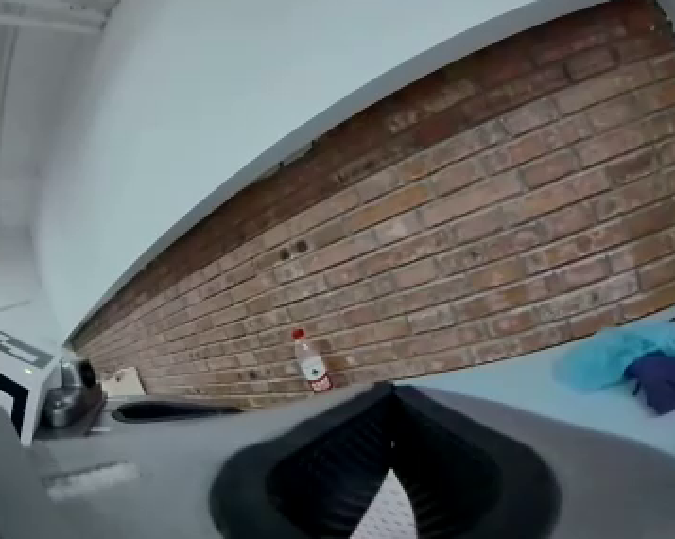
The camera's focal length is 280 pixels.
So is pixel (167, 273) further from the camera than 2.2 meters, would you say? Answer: no
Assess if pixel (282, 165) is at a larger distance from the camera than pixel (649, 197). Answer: yes
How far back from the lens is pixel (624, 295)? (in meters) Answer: approximately 0.428 meters
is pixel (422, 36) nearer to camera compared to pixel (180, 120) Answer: yes
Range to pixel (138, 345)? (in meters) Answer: approximately 1.660 meters
